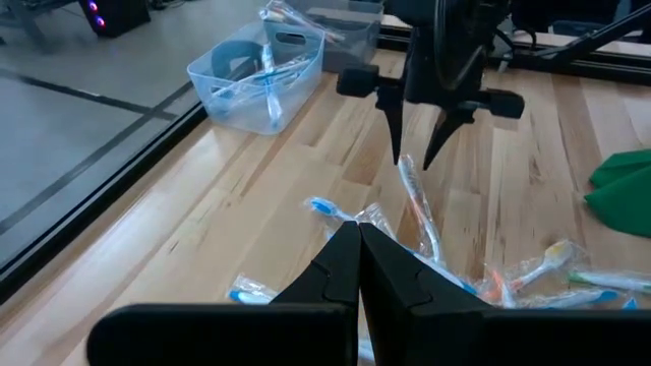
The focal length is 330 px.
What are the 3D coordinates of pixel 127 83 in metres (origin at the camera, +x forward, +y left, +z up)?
(2.378, 1.455, 0.741)

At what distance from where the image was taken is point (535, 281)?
11.87 inches

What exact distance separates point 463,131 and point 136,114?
2188 millimetres

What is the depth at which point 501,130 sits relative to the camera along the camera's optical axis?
1.520ft

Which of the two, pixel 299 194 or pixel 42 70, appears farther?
pixel 42 70

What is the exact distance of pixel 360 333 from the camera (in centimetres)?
27.4

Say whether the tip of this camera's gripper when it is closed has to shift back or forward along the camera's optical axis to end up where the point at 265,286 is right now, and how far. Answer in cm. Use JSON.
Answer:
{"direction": "forward", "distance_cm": 19.7}

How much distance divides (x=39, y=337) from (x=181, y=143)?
263mm

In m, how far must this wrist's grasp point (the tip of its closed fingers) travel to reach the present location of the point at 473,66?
0.237

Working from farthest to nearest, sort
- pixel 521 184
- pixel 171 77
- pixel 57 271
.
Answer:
pixel 171 77
pixel 521 184
pixel 57 271

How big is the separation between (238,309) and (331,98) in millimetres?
523

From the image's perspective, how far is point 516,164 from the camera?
1.363 ft

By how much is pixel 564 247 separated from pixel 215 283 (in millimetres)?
345

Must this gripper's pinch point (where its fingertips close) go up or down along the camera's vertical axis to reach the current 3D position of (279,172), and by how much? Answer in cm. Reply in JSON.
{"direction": "up", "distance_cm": 3.6}

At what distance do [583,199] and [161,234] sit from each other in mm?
471

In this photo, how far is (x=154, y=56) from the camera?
2.697 m

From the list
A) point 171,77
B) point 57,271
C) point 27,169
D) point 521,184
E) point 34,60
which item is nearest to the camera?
point 57,271

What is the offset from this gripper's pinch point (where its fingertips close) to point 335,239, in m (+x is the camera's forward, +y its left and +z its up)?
(-0.018, 0.008, 0.004)

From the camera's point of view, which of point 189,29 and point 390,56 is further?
point 189,29

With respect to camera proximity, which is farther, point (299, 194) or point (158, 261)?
point (299, 194)

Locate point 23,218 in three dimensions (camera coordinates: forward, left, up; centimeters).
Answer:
(150.6, 140.3, -15.0)

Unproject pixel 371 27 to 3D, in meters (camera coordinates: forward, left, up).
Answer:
(0.555, -0.075, 0.267)

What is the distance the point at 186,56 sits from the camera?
8.810ft

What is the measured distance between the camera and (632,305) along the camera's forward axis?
0.281 metres

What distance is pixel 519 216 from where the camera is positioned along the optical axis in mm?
358

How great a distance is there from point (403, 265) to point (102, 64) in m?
3.274

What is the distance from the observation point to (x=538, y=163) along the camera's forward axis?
16.38 inches
